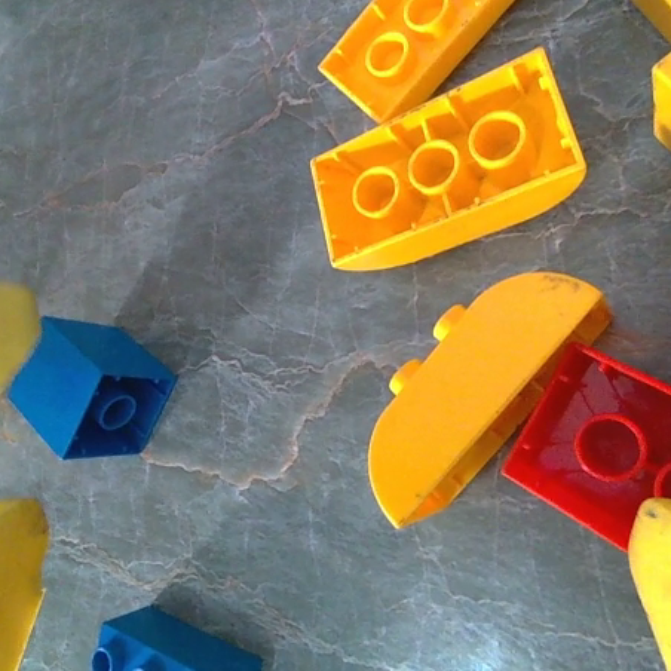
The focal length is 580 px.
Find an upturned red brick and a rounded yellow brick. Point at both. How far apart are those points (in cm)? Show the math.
Upturned red brick: at (652, 449), depth ≈ 11.3 cm
Rounded yellow brick: at (481, 389), depth ≈ 11.8 cm
Gap across the image ≈ 3.5 cm
Depth gap = 11.8 − 11.3 = 0.5 cm
Straight-line distance = √(gap across the image² + depth gap²) = √(3.5² + 0.5²) = 3.5 cm
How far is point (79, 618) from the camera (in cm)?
20.6
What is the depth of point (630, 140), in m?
0.141
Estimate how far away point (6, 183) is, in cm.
27.4
